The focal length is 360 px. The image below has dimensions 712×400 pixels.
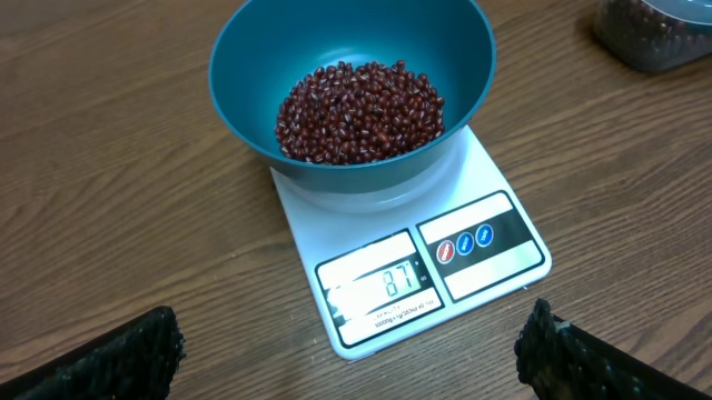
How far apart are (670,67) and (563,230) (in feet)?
0.597

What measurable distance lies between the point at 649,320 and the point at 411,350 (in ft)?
0.492

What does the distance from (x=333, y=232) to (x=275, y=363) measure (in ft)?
0.299

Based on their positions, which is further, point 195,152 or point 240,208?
point 195,152

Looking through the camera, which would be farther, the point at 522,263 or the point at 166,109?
the point at 166,109

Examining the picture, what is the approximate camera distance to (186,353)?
0.236m

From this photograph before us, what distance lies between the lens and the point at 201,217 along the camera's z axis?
11.13 inches

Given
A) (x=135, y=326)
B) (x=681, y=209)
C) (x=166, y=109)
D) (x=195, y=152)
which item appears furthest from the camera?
(x=166, y=109)

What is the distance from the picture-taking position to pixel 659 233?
0.247m

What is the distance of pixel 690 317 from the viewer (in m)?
0.222

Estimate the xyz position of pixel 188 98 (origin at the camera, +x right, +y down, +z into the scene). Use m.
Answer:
(-0.161, -0.098, 0.343)

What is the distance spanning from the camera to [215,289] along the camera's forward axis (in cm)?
25.5

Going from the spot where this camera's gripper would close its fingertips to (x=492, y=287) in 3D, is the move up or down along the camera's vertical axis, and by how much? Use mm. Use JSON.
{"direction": "down", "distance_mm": 21}

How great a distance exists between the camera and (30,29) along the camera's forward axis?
0.415 m

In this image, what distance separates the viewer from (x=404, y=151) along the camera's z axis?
23.4cm

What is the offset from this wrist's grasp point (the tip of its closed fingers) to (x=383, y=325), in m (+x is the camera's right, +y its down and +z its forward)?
(0.017, 0.042, 0.125)

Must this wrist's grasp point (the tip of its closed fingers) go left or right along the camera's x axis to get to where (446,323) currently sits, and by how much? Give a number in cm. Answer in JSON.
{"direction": "right", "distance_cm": 5.8}

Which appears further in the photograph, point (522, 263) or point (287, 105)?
point (287, 105)

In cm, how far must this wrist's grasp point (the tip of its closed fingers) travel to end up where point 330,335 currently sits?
13.4

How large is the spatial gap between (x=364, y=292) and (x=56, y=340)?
21.8 cm

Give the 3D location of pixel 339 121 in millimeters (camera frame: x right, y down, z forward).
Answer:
(-12, -53, 243)

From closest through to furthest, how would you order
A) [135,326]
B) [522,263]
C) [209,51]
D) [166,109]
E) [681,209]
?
1. [135,326]
2. [522,263]
3. [681,209]
4. [166,109]
5. [209,51]

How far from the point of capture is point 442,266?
0.232m

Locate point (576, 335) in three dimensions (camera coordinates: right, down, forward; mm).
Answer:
(48, 29, 78)

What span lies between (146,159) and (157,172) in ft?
0.065

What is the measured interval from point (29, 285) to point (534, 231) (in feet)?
1.205

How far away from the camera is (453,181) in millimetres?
254
